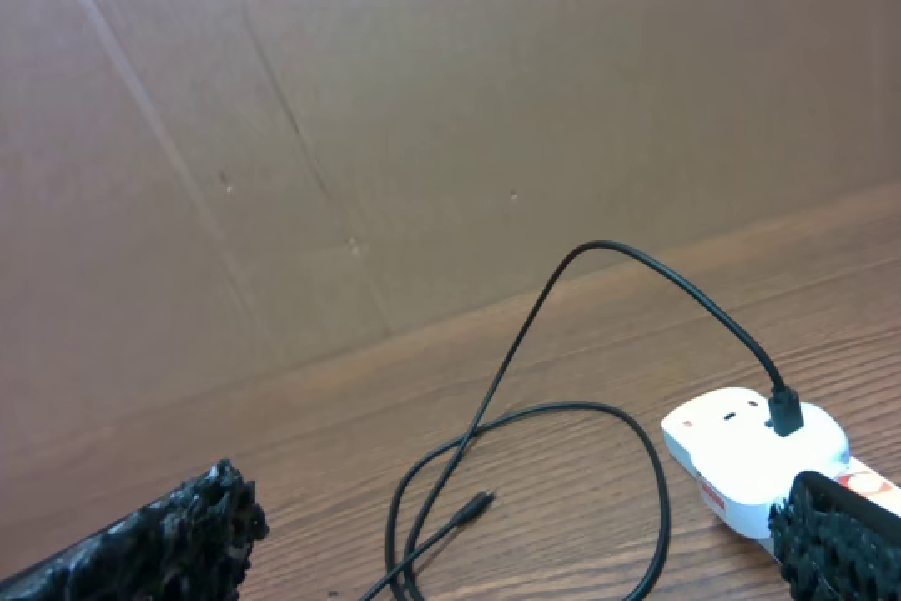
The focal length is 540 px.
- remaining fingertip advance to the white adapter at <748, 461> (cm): 13.3
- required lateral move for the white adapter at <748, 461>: right
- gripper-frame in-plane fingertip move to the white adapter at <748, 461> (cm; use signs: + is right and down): (10.6, 10.8)
